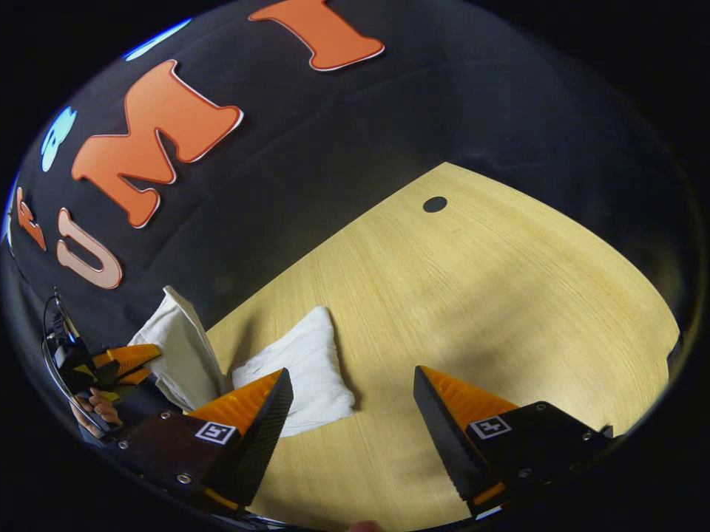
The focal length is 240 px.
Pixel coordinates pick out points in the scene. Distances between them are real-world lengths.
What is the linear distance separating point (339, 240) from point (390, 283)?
0.749 feet

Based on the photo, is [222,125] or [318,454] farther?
[222,125]

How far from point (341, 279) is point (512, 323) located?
32.1 cm

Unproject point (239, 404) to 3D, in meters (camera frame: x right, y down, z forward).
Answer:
(-0.056, 0.075, 0.090)

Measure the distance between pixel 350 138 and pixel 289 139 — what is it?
4.94 inches

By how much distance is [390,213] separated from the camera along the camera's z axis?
525 mm

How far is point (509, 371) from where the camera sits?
200 mm

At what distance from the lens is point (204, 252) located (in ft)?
1.75

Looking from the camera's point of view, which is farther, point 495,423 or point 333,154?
point 333,154

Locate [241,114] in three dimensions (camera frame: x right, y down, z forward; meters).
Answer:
(-0.203, -0.335, 0.338)

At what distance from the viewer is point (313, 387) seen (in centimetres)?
30.9

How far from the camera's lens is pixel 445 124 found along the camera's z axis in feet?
1.51

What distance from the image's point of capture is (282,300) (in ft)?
1.80

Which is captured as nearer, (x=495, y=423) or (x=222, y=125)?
(x=495, y=423)

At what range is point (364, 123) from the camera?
0.43m

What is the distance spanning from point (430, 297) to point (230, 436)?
310 mm

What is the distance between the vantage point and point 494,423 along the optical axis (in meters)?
0.06

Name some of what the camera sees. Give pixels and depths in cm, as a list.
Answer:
- white crumpled cloth trousers (307, 369): 33.8 cm
- pale wooden tabletop (500, 296): 26.5 cm
